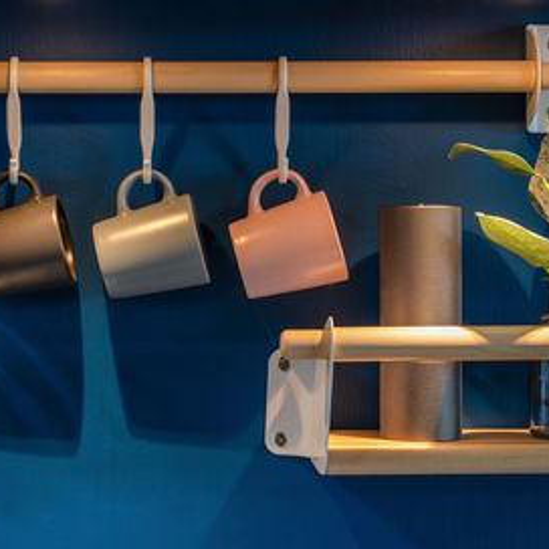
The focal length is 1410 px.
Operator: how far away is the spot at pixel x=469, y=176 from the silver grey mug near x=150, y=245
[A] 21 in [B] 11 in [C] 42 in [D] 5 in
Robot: B
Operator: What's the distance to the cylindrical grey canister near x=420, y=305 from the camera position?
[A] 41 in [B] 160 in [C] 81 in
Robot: A
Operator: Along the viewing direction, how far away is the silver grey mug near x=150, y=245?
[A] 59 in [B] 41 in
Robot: B
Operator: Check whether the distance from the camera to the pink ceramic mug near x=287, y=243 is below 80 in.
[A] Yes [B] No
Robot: A
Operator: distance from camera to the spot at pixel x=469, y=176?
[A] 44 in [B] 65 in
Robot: A
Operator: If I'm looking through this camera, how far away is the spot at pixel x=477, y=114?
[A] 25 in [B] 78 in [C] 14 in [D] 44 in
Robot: D
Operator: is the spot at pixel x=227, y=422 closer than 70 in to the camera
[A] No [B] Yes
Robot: B
